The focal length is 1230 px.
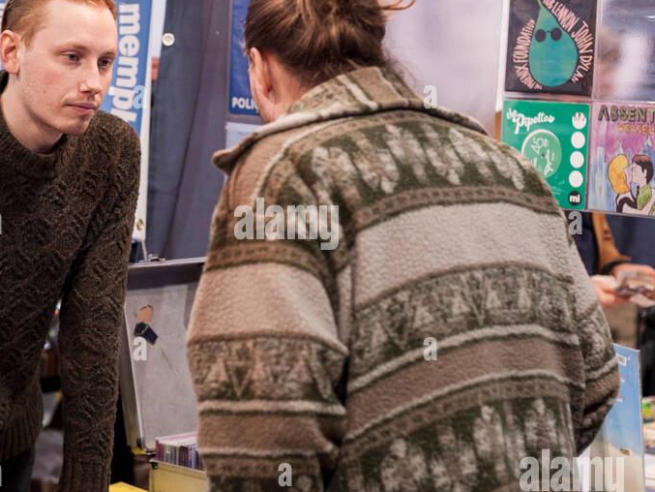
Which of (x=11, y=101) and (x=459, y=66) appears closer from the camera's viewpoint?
(x=11, y=101)

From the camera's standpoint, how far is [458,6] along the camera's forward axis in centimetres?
318

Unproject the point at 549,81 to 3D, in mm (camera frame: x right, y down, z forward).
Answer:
(488, -361, 2732)

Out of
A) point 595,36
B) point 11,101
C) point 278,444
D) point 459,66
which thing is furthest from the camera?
point 459,66

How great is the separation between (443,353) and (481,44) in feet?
6.22

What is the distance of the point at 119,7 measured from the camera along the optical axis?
3482 mm

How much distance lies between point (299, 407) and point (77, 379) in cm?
112

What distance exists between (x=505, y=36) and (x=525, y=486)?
1.58 meters

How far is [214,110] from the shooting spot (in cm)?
364

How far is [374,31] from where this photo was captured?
1528 millimetres

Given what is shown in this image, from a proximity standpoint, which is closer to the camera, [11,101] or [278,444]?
[278,444]

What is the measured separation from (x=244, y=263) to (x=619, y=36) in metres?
1.53

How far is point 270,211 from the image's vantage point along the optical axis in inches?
52.4

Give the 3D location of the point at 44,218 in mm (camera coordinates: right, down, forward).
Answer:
(-530, -52, 2290)

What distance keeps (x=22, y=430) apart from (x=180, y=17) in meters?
1.57

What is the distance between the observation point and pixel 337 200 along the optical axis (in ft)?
4.45

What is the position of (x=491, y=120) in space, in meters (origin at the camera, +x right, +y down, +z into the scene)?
(0.43, -0.33, 3.24)

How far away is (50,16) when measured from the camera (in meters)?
2.21

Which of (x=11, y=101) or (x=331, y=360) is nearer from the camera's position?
(x=331, y=360)

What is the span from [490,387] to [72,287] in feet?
3.93

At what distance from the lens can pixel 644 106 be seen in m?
2.60

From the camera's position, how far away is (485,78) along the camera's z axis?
10.4 ft

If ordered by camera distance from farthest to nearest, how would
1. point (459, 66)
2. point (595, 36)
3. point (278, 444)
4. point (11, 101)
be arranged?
point (459, 66), point (595, 36), point (11, 101), point (278, 444)
